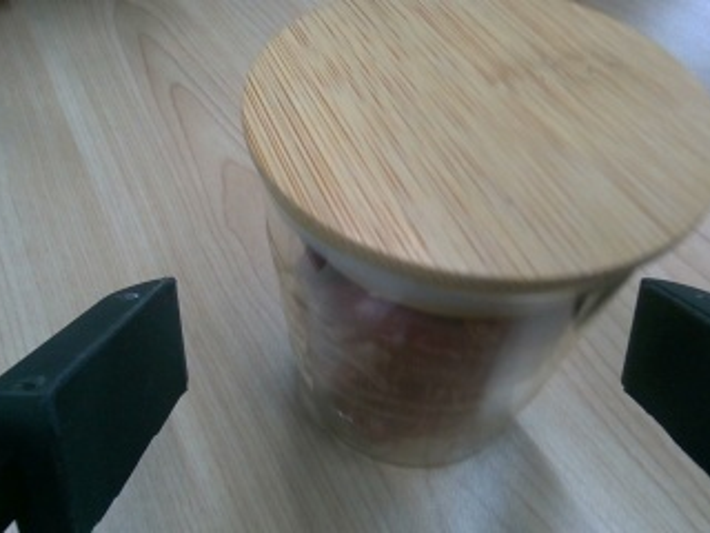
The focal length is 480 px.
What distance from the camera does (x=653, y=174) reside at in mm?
63

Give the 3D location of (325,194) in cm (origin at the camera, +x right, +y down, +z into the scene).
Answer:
(-0.4, -0.9, 6.1)

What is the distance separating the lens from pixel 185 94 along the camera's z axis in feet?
0.684

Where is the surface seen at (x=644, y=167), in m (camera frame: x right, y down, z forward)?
(0.039, -0.013, 0.064)

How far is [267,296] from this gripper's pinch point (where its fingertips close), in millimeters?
53

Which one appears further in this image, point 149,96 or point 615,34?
point 149,96

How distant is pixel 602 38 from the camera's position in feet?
0.267

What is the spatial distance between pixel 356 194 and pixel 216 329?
0.315 ft

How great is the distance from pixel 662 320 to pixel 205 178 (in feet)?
0.491

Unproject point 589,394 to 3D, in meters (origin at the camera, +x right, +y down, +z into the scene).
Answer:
(0.065, 0.035, 0.132)

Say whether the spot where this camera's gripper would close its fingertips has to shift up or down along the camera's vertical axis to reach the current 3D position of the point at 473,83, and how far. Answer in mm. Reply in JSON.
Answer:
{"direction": "up", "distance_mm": 35}

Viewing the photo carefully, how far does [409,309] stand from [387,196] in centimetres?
1.6

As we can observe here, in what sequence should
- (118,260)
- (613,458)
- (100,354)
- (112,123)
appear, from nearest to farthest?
(100,354)
(613,458)
(118,260)
(112,123)

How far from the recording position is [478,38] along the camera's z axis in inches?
3.20

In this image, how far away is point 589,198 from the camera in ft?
0.199

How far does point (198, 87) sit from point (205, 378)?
13.6cm

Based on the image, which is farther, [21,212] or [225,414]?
[21,212]

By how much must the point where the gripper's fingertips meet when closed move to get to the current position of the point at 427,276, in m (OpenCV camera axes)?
(-0.002, -0.005, -0.056)

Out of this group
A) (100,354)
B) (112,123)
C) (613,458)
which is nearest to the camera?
(100,354)

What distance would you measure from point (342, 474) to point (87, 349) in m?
0.075

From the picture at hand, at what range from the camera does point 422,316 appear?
0.066 m

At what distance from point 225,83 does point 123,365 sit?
170mm

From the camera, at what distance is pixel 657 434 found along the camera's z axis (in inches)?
4.90

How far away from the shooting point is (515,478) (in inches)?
4.66

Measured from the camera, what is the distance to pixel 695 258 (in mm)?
151

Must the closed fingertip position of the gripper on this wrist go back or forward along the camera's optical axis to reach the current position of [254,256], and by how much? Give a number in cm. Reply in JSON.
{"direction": "forward", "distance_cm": 4.5}

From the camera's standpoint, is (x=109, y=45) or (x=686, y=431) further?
(x=109, y=45)
